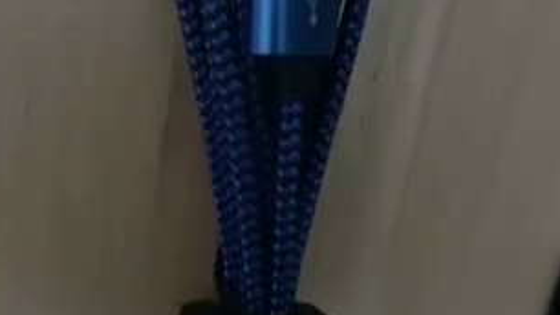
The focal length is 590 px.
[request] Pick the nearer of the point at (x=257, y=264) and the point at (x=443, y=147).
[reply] the point at (x=257, y=264)
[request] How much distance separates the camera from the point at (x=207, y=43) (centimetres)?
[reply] 9.6 cm
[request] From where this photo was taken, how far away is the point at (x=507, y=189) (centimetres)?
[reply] 13.2 cm
